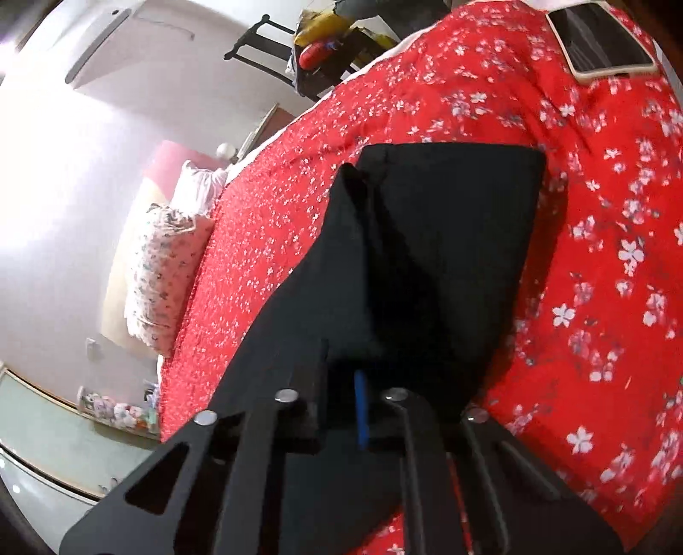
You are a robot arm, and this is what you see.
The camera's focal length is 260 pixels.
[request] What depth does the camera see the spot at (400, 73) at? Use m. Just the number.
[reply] 0.233
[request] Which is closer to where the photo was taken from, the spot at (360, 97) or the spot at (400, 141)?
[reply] spot at (400, 141)
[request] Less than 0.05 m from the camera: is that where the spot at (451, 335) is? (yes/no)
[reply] No.
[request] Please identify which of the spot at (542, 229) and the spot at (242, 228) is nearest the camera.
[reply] spot at (542, 229)
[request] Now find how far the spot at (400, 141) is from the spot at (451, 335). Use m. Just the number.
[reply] 0.141
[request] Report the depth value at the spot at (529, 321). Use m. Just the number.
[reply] 0.087
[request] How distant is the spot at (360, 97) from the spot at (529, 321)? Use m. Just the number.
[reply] 0.348
